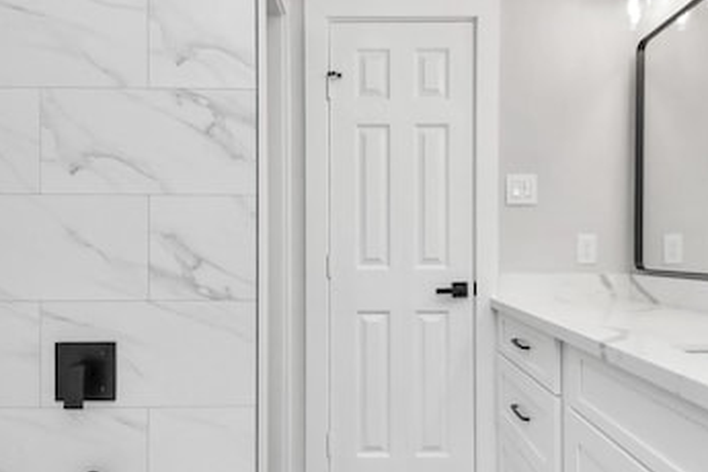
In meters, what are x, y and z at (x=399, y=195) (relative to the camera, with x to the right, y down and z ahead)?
(0.18, -0.16, 2.22)

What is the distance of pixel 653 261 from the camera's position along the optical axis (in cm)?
206

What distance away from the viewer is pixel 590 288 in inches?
87.0

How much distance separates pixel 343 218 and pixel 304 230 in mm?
164

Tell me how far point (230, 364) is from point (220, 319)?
0.12m

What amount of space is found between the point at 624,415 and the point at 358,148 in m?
1.43

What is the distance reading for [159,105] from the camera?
4.85ft

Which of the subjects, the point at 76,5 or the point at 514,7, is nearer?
the point at 76,5

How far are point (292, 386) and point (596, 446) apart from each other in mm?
1273

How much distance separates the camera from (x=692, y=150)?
1.83 metres

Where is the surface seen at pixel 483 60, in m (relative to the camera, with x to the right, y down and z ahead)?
(0.52, -0.70, 2.21)

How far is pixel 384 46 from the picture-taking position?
2.24 meters

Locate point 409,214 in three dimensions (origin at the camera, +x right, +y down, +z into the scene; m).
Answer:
(0.23, -0.09, 2.23)

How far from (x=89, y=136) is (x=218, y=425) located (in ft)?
2.72

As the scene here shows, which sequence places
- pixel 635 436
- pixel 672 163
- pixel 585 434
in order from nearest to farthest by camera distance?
pixel 635 436 → pixel 585 434 → pixel 672 163

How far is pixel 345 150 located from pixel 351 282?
1.73 feet

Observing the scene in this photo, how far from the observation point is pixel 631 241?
2220 millimetres

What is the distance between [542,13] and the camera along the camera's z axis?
7.33 feet

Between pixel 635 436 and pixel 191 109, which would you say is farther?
pixel 191 109

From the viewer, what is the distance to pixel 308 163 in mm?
2215

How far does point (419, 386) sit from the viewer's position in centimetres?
223

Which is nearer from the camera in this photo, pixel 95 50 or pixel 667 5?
pixel 95 50

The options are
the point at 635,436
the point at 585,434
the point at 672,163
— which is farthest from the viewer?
the point at 672,163
